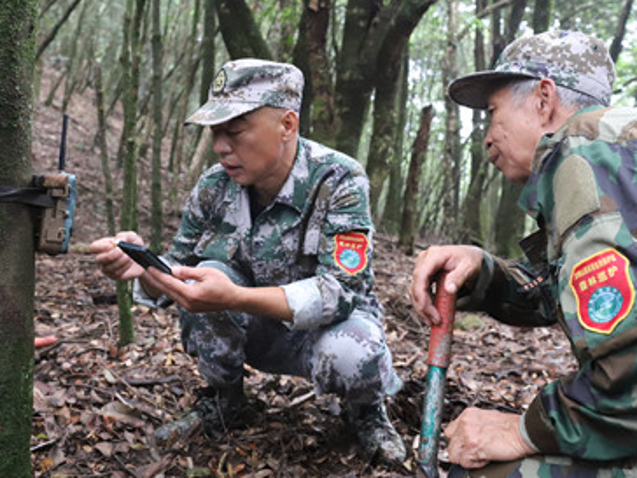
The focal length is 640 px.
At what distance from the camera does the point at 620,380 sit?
1.40 m

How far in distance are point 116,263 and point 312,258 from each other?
880mm

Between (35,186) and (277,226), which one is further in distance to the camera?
(277,226)

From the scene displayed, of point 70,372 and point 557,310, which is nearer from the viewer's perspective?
point 557,310

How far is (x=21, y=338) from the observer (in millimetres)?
2098

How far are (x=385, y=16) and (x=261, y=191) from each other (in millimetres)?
4843

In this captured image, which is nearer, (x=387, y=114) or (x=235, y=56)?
(x=235, y=56)

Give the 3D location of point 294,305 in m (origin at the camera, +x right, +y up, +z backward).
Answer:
(-0.09, -0.25, -2.44)

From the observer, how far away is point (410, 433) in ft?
10.4

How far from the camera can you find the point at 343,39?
24.0 ft

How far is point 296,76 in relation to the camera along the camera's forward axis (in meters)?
2.81

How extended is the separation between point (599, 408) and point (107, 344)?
3320mm

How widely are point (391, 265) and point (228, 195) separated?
531 centimetres

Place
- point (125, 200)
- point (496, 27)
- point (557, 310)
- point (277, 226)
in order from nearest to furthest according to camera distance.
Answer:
1. point (557, 310)
2. point (277, 226)
3. point (125, 200)
4. point (496, 27)

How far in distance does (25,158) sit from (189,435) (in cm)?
153

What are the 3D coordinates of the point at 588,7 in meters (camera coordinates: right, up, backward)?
(6.12, 5.22, -13.94)

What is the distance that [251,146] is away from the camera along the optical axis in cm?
270

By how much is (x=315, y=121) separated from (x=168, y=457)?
4.70m

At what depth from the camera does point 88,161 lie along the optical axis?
45.1 ft

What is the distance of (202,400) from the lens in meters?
3.14

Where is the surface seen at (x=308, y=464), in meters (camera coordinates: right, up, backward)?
(-0.04, -0.98, -2.86)

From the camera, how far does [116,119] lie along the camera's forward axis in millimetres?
24471

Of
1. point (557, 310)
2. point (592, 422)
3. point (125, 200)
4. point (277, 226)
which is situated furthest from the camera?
point (125, 200)
